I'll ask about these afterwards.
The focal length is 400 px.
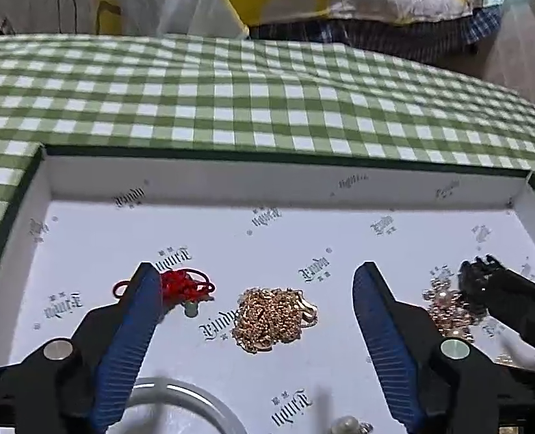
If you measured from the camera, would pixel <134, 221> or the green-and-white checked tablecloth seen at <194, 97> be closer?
pixel <134, 221>

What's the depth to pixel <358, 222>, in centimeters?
23.5

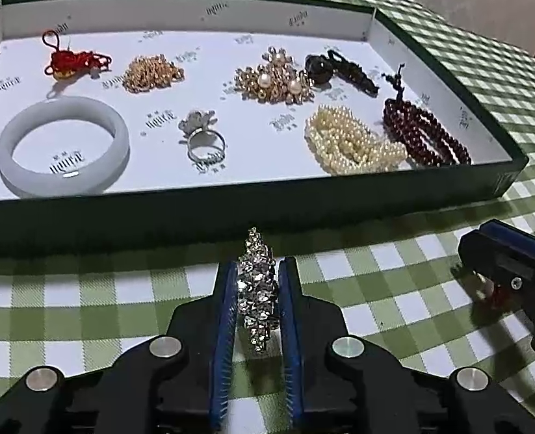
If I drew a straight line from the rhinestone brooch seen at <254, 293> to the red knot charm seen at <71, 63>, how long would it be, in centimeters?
18.6

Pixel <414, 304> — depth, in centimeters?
17.1

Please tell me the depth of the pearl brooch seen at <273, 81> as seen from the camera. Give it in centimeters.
24.1

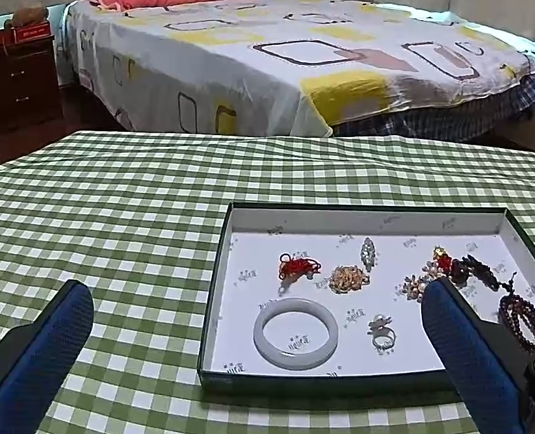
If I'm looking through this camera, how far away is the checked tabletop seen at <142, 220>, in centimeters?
45.2

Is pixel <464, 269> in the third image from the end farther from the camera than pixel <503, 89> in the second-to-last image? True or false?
false

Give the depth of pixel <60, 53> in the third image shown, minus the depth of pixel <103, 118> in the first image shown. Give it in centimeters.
177.1

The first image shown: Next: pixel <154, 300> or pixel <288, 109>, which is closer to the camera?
pixel <154, 300>

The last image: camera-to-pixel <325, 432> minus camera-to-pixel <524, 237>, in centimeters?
-12.5

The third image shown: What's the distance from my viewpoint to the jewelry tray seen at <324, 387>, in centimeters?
26.2

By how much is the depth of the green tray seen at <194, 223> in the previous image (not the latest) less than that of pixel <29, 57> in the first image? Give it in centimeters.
15.3

